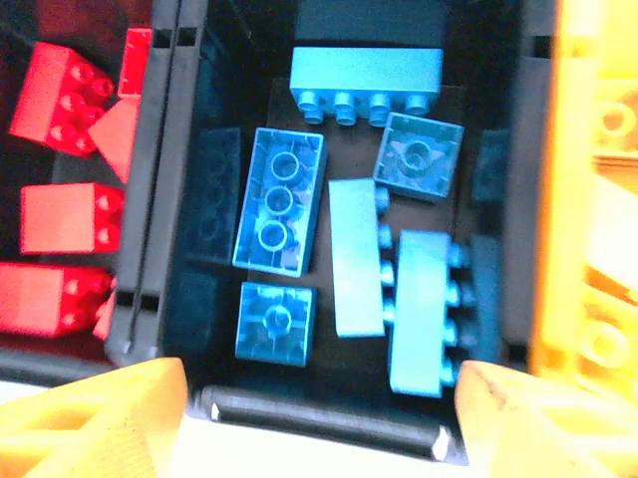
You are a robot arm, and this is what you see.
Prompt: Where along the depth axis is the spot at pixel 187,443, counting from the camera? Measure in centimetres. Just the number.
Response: 20.1

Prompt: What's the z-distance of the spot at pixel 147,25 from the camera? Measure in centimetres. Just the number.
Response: 17.4

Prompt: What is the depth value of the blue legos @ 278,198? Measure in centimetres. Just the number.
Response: 18.2

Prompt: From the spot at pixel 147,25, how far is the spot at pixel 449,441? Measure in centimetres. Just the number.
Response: 21.1

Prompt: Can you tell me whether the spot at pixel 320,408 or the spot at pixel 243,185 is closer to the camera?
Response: spot at pixel 320,408

